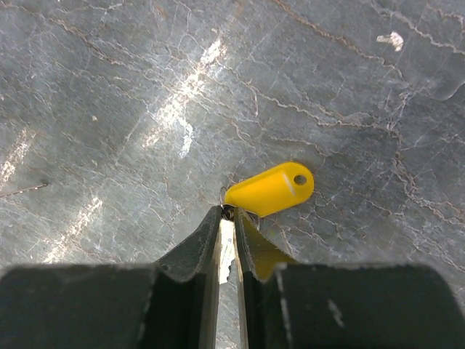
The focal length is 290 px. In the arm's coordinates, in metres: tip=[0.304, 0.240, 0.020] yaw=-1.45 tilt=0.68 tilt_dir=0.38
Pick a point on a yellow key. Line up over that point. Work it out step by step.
Yellow key: at (285, 185)
Spot straight below the gripper: (227, 214)
Error right in the picture ≈ 0.029 m
Error up in the picture ≈ 0.017 m
Picture right, in the arm's axes = (cos(yaw), sin(yaw)) = (cos(-1.45), sin(-1.45)) = (0.121, -0.993)
Picture up, in the arm's axes = (-sin(yaw), cos(yaw)) = (0.993, 0.121)
Move = error right * picture right + error up * picture up = 0.029 * (0.121, -0.993) + 0.017 * (0.993, 0.121) = (0.020, -0.027) m
New position = tip + move = (0.304, 0.240) + (0.020, -0.027) = (0.324, 0.213) m
Distance to move = sqrt(0.020^2 + (-0.027)^2) = 0.034 m
Lined up before the move (within 0.02 m)? 0.034 >= 0.02, so no
